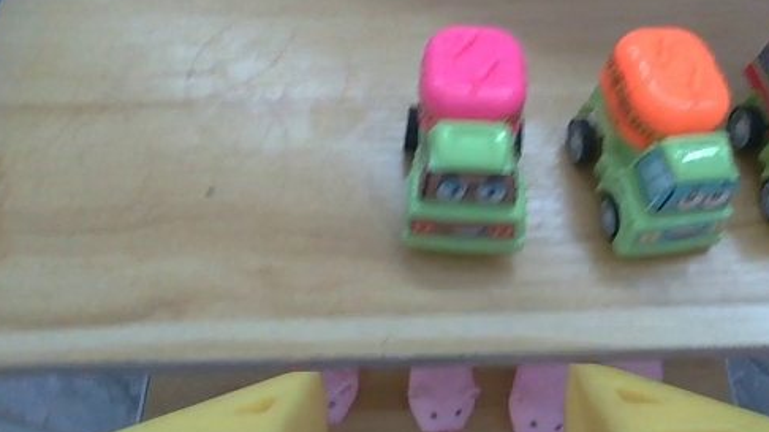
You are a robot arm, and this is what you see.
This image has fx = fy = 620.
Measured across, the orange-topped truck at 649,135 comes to 4.1 cm.
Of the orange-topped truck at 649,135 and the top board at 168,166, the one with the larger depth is the top board.
